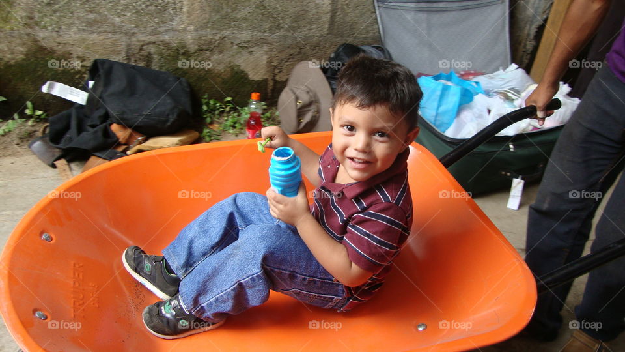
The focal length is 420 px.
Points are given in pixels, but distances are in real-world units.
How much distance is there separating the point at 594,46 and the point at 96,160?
9.40 ft

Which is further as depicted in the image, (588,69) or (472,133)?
(588,69)

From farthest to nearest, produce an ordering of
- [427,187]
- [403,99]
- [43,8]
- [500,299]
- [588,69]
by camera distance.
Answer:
[588,69]
[43,8]
[427,187]
[500,299]
[403,99]

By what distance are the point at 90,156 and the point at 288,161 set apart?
5.46 feet

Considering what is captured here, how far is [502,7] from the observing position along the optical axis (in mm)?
2672

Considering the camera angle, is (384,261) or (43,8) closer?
(384,261)

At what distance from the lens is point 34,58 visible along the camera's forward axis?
219 cm

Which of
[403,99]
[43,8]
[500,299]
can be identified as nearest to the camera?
[403,99]

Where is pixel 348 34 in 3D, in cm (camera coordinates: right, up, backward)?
(22, 87, -262)

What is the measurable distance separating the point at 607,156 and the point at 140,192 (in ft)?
4.81

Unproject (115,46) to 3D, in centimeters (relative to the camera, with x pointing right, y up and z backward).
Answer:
(-106, 69, -227)

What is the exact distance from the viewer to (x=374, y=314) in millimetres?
1320

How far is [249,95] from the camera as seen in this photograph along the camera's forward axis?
267 centimetres

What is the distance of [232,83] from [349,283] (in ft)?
6.09

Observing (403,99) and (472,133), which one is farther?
(472,133)

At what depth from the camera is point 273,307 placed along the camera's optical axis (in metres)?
1.34

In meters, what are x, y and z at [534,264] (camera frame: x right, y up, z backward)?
(0.80, -0.32, -1.54)

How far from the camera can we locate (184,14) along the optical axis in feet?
7.48

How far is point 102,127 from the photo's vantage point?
212 centimetres

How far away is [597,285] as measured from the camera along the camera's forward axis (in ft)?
4.52

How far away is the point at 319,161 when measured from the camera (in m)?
1.30

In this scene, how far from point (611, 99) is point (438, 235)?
64 centimetres

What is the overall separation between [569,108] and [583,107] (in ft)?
3.61
